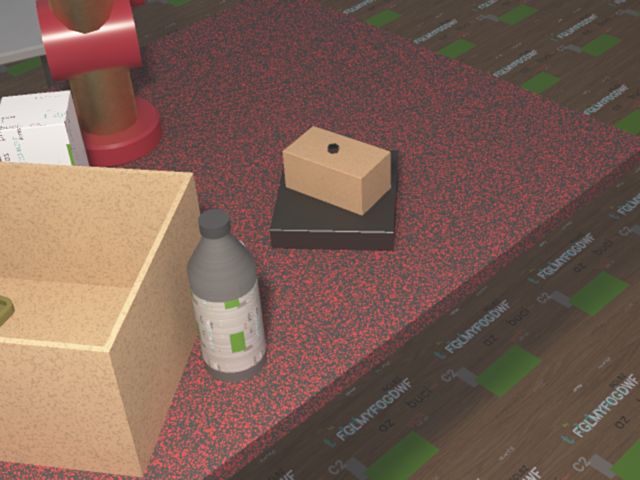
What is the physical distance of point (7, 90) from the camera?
3.118 metres

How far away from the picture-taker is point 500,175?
49.67 inches

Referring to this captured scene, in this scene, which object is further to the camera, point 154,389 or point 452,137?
point 452,137

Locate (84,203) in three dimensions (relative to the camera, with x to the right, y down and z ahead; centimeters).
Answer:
(-25.7, -4.0, 105.3)

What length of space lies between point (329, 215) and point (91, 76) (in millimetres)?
375

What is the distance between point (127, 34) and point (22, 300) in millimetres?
365

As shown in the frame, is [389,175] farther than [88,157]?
No

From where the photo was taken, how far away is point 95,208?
1054mm

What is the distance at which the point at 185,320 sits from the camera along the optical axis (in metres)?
1.016

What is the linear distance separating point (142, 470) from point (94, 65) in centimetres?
56.8

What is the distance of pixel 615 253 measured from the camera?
2.343 metres

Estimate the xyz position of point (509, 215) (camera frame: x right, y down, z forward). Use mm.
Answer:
(235, -30, 1196)

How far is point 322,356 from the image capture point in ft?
3.371

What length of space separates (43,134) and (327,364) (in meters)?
0.401

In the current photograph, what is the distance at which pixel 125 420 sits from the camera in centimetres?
86.6

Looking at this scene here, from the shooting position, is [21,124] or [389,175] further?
[389,175]

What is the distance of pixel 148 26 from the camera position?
3417 millimetres
